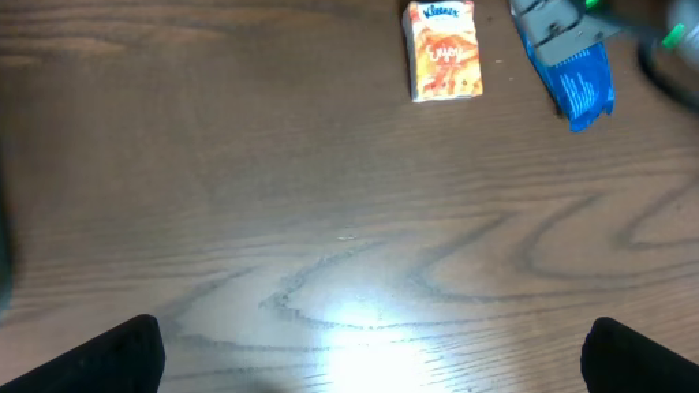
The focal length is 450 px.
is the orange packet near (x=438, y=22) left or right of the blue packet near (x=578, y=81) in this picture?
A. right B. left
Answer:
B
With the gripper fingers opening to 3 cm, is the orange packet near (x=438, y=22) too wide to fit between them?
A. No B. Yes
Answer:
B
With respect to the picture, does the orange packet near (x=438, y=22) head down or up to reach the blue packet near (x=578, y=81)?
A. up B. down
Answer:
B
